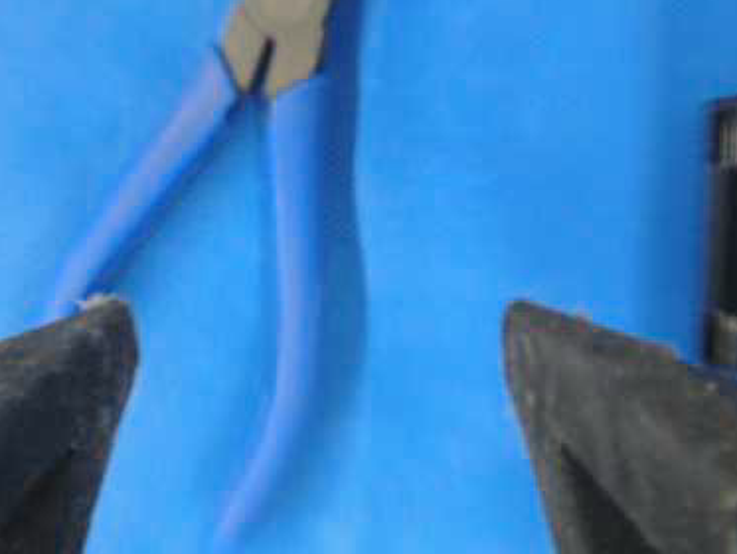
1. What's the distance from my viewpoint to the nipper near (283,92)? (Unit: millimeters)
239 millimeters.
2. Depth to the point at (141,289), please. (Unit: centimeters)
24.5 centimeters.
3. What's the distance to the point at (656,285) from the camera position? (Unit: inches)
9.4 inches.
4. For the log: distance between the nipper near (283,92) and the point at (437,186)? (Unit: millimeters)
34 millimeters.
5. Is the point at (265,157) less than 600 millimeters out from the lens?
Yes.
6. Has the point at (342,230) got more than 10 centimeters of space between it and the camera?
Yes.
